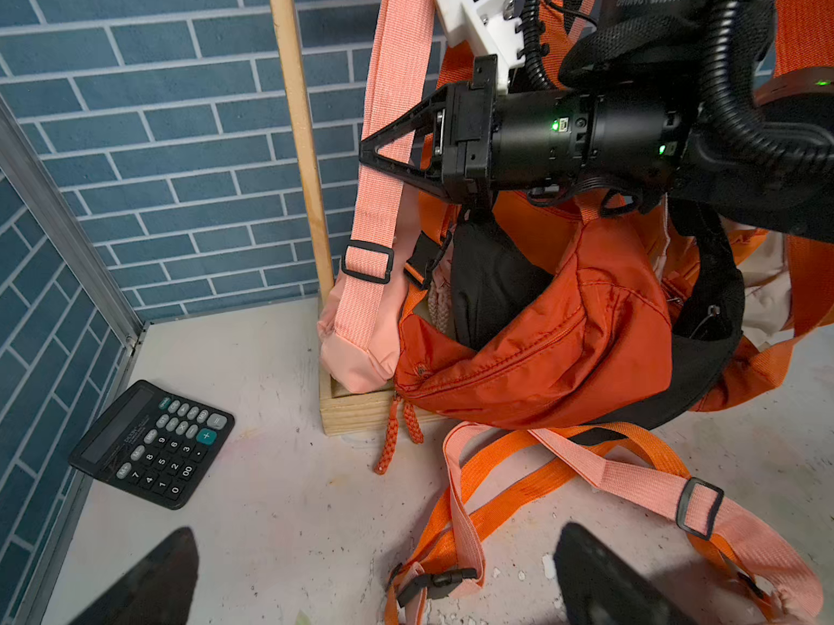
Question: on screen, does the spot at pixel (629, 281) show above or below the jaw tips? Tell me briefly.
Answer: In the picture, the spot at pixel (629, 281) is above the jaw tips.

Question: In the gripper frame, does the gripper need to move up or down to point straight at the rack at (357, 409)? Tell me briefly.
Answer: Move down.

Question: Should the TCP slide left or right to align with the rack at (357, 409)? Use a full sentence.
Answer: Relative to the gripper, the rack at (357, 409) is on the left.

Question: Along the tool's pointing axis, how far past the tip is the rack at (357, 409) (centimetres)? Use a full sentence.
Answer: To be level with the rack at (357, 409), the gripper must still advance 28.1 centimetres.

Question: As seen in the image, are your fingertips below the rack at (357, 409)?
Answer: Yes.

